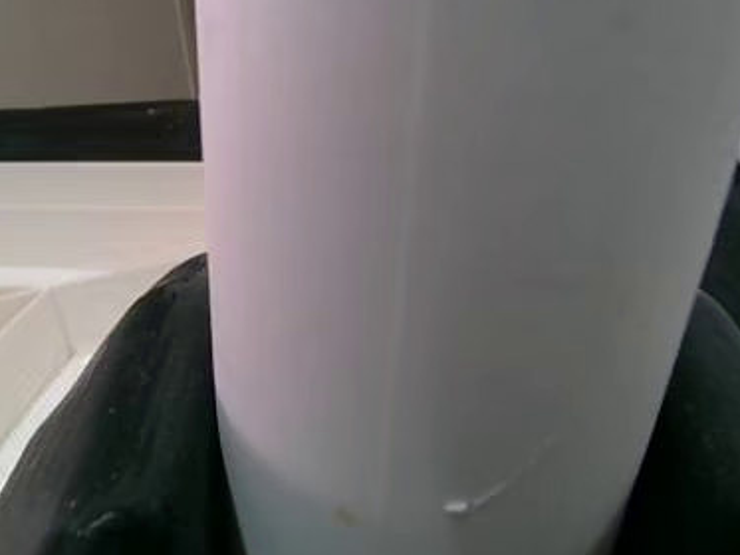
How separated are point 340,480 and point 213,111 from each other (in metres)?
0.03

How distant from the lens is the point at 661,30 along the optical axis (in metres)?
0.05

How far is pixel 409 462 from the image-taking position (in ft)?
0.18

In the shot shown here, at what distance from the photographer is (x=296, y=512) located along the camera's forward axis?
0.06 meters

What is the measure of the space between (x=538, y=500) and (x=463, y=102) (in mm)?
28

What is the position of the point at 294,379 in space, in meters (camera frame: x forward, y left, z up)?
(0.056, 0.005, -0.007)

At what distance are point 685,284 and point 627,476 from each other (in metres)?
0.01

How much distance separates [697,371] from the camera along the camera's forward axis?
65 mm

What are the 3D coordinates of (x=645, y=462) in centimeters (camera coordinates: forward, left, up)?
(6.3, -2.1, -1.4)

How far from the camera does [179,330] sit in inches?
2.70

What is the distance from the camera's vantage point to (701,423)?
2.40 inches

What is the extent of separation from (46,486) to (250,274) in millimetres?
21

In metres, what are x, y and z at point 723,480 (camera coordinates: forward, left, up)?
(0.058, -0.024, -0.014)

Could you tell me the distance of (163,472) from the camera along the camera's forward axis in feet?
0.19

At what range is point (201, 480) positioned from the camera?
0.06m

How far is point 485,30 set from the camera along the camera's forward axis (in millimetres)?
50

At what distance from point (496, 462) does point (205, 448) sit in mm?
22
